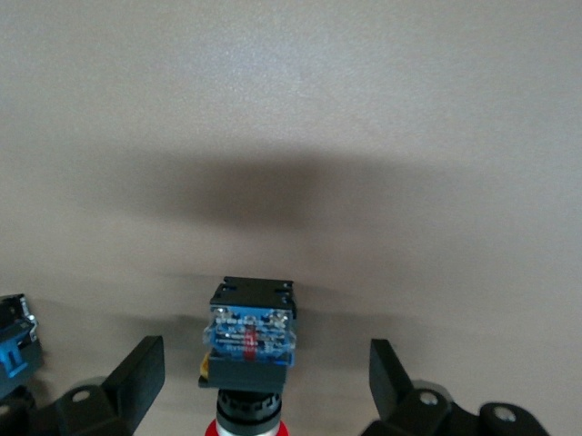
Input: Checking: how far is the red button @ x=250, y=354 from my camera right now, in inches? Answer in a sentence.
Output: In camera coordinates, the red button @ x=250, y=354 has a depth of 5.7 in.
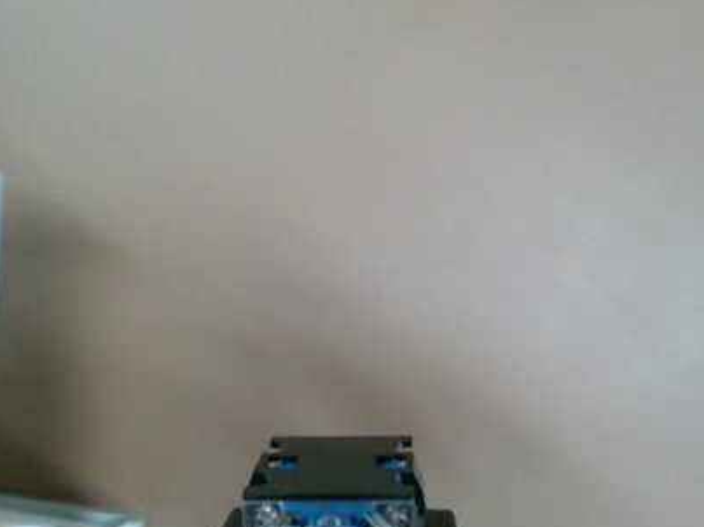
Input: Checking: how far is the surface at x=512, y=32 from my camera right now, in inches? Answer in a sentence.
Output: In camera coordinates, the surface at x=512, y=32 has a depth of 16.3 in.
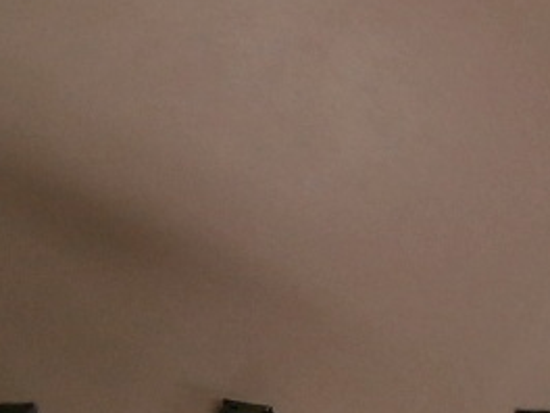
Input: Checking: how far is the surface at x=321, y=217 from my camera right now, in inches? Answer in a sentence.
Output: In camera coordinates, the surface at x=321, y=217 has a depth of 20.5 in.
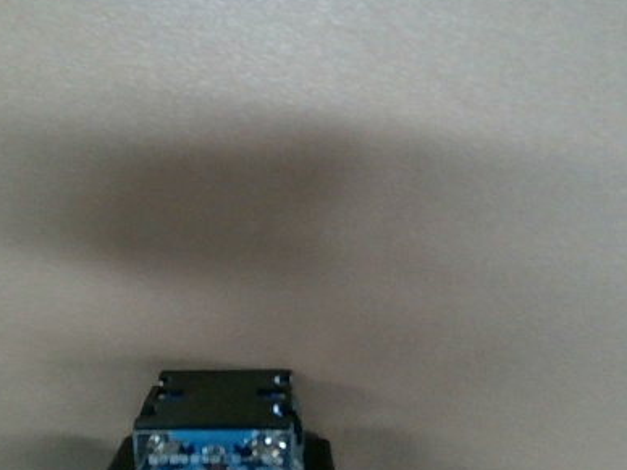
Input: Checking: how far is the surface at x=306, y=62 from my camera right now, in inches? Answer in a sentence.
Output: In camera coordinates, the surface at x=306, y=62 has a depth of 5.3 in.
